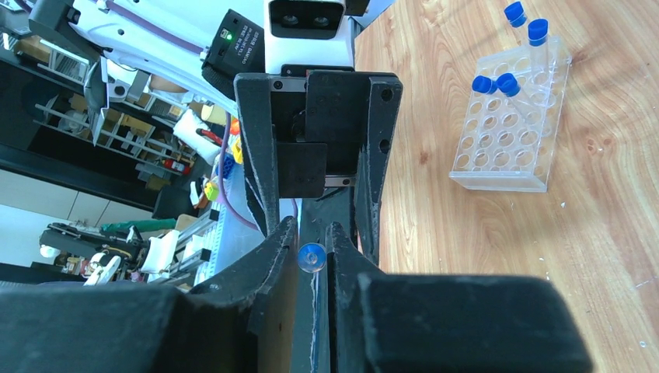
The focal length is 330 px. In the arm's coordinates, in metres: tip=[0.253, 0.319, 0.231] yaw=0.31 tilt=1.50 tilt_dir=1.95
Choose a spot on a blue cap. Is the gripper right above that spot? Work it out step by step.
Blue cap: pixel (538, 26)
Going straight down, the gripper lands at: (515, 306)
Gap right in the picture ≈ 0.107 m
Gap up in the picture ≈ 0.166 m
Picture right, in the arm's axes = (cos(yaw), sin(yaw)) = (cos(0.31), sin(0.31)) = (0.952, 0.305)
Picture up, in the arm's axes = (-sin(yaw), cos(yaw)) = (-0.305, 0.952)
Move = gap right × picture right + gap up × picture up = 0.107 × (0.952, 0.305) + 0.166 × (-0.305, 0.952) = (0.051, 0.191) m
New position = tip + move = (0.253, 0.319) + (0.051, 0.191) = (0.304, 0.510) m
Length of the move = √(0.051² + 0.191²) = 0.198 m
Lined up (within 0.02 m)? 0.198 ≥ 0.02, so no
